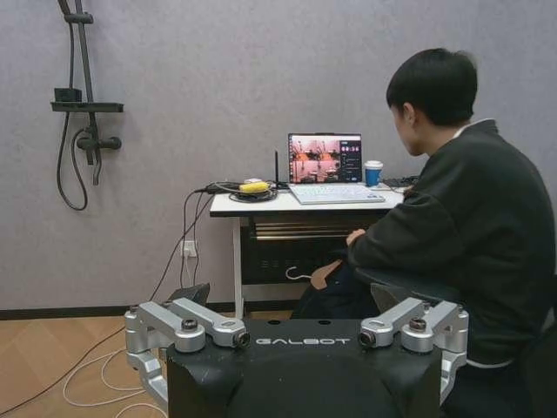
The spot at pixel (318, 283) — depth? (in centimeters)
It's roughly 105.4 centimeters from the lens.
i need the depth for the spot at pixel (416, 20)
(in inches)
The spot at pixel (416, 20) sits about 62.9 inches away.
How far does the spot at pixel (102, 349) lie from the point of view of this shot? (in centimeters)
Looks like 159.2 centimeters.
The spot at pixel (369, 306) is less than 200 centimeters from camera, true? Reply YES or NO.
YES
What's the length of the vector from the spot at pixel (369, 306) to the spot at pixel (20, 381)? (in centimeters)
My estimate is 145.9 centimeters.
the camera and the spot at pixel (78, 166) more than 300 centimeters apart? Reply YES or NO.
NO
